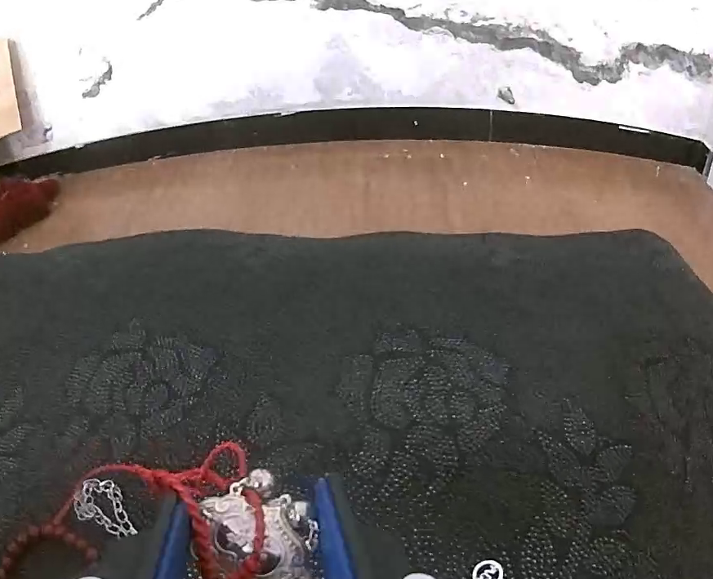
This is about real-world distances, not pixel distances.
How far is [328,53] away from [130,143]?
70.5cm

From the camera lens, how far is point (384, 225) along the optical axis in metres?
1.17

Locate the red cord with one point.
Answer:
(207, 490)

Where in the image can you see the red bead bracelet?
[44,556]

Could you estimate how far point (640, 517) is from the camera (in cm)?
19.6

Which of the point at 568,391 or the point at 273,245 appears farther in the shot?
the point at 273,245

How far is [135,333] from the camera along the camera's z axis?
294mm

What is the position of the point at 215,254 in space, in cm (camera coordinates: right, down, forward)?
(-10.1, -2.7, 35.2)

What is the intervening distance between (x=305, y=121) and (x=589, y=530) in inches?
56.45

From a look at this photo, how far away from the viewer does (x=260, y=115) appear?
4.753 ft

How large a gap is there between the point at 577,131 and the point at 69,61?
158.9 centimetres

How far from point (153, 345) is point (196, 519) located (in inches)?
7.90

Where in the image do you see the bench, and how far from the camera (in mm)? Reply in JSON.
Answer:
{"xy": [497, 408], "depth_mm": 247}

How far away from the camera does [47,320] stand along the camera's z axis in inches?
12.14

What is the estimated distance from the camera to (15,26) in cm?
115.6

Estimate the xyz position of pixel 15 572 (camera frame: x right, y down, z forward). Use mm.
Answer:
(-163, 135, 171)

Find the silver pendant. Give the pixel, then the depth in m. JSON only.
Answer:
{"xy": [273, 550], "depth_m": 0.106}

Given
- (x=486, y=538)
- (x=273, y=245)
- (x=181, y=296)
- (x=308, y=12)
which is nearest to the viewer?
(x=486, y=538)

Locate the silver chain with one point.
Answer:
(110, 509)

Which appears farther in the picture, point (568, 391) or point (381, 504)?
point (568, 391)

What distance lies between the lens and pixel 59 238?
123.6cm

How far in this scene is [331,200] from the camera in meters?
1.25
